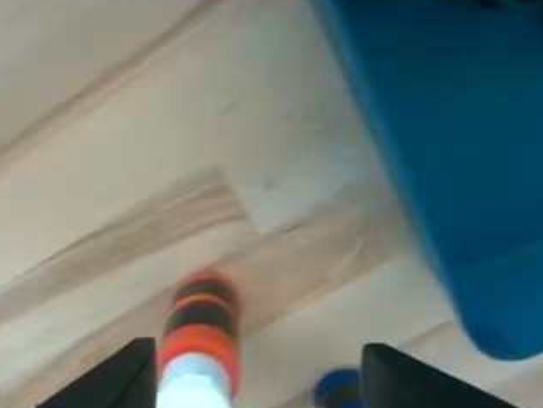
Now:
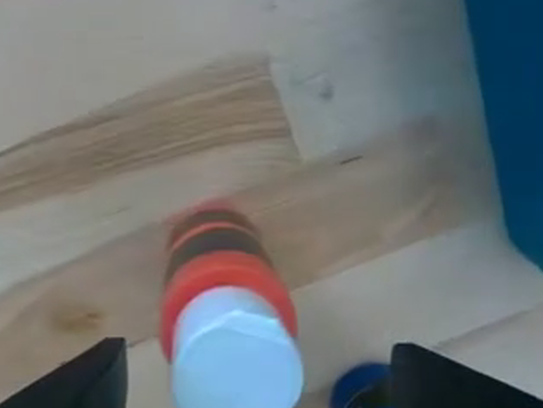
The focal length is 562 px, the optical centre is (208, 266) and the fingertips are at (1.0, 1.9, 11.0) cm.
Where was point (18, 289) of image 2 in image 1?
[77, 346]
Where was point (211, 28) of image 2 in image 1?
[178, 155]
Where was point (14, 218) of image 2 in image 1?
[67, 299]
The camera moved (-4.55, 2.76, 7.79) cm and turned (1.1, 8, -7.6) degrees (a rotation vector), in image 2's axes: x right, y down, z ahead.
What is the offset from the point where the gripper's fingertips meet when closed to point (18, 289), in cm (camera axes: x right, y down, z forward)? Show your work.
In image 1: (77, 346)
Lens distortion: small
Without the rotation = (77, 346) rotated by (-1.1, -8, 7.6) degrees = (-20, 337)
Shift in y = 337 − 289 = 48 px
Pixels from centre = 337 − 266 = 71 px
Depth = (focal length × move down − pixels from centre × move ahead) ÷ shift = (562 × 2.76 − 71 × 7.79) ÷ 48 = (1551.12 − 553.09) ÷ 48 = 998.03 ÷ 48 = 20.8 cm
Right of the camera = (x − centre x) × depth ÷ focal length = (18 − 208) × 20.8 ÷ 562 = -7.0 cm
Down from the camera = (y − centre y) × depth ÷ focal length = (289 − 266) × 20.8 ÷ 562 = 0.9 cm
Offset = (right, down, depth) − fingertips = (-7.0, 0.9, 20.8) − (1.0, 1.9, 11.0) = (-8.0, -1.0, 9.8) cm
Between the fingers? no
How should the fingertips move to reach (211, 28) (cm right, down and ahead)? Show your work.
In image 1: (178, 155)
Lens distortion: small
Without the rotation = (178, 155) rotated by (-1.1, -8, 7.6) degrees = (113, 156)
Shift in y = 156 − 28 = 128 px
Pixels from centre = 156 − 266 = -110 px
Depth = (focal length × move down − pixels from centre × move ahead) ÷ shift = (562 × 2.76 − (-110) × 7.79) ÷ 128 = (1551.12 − (-856.9)) ÷ 128 = 2408.02 ÷ 128 = 18.8 cm
Right of the camera = (x − centre x) × depth ÷ focal length = (211 − 208) × 18.8 ÷ 562 = 0.1 cm
Down from the camera = (y − centre y) × depth ÷ focal length = (28 − 266) × 18.8 ÷ 562 = -8.0 cm
Offset = (right, down, depth) − fingertips = (0.1, -8.0, 18.8) − (1.0, 1.9, 11.0) = (-0.9, -9.9, 7.8) cm
Between the fingers? no
